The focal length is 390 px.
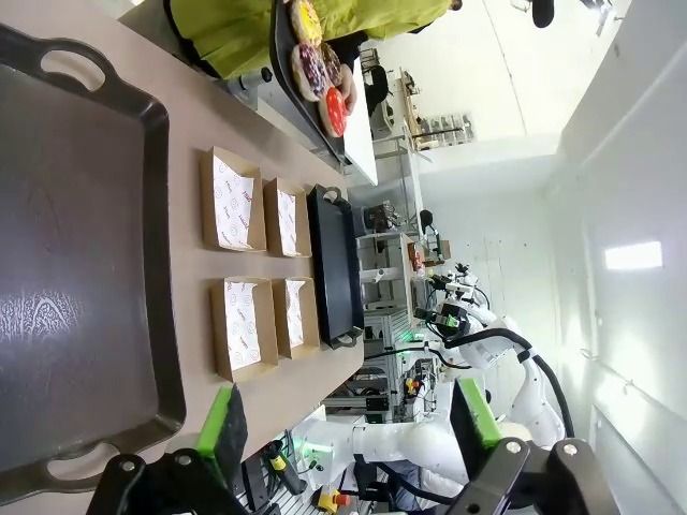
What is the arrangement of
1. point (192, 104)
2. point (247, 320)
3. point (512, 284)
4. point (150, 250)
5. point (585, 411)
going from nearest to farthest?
1. point (150, 250)
2. point (192, 104)
3. point (247, 320)
4. point (585, 411)
5. point (512, 284)

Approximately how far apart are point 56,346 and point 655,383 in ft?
9.810

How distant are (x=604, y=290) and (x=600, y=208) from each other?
711 mm

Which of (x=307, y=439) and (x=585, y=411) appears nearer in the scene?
(x=307, y=439)

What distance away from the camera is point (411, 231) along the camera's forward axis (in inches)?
132.02

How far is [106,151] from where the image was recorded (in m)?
0.354

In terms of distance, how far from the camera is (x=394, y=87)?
13.976ft

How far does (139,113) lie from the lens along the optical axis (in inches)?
15.53

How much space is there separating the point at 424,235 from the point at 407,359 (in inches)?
47.59

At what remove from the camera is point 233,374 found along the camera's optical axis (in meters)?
0.523

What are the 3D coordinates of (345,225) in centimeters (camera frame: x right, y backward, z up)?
(0.8, -110.6, 10.5)

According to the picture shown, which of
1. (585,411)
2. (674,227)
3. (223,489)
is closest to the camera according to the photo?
(223,489)

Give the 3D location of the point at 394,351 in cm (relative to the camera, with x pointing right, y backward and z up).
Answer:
(32.5, -236.8, -55.4)

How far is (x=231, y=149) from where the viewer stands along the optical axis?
601 millimetres

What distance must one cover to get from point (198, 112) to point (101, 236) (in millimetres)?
270

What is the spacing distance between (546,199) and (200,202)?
460.7 centimetres

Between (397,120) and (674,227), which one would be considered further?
(397,120)

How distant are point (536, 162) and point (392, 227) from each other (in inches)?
82.81

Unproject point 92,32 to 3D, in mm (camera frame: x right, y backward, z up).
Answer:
(-288, -324, 266)

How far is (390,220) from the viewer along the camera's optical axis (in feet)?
10.778

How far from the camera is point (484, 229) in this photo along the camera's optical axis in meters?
4.475

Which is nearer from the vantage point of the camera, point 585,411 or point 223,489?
point 223,489

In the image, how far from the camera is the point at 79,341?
30.1cm
